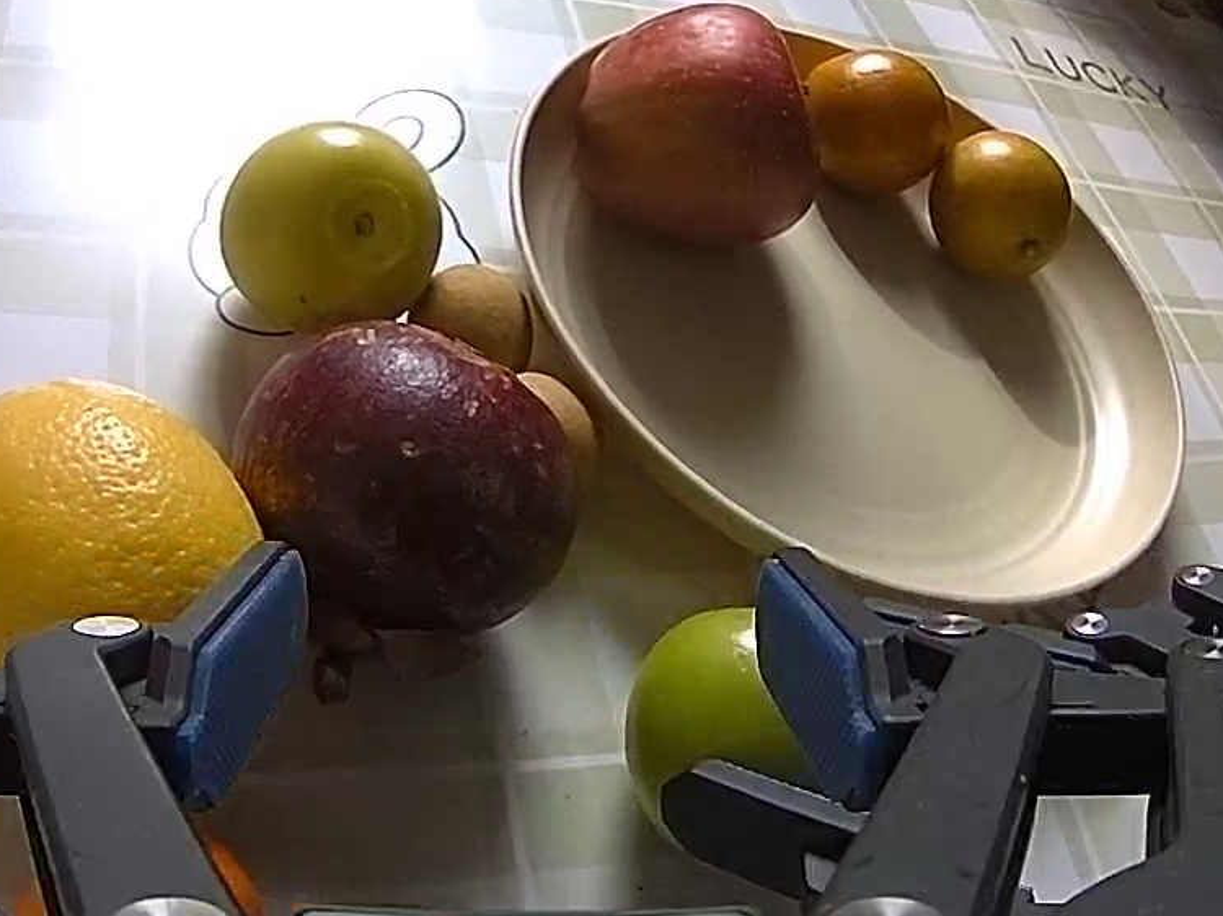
The width across the red apple near [692, 113] works out to 5.7 centimeters.
From where the picture was taken, the beige oval plate is about 30.5 centimeters away.
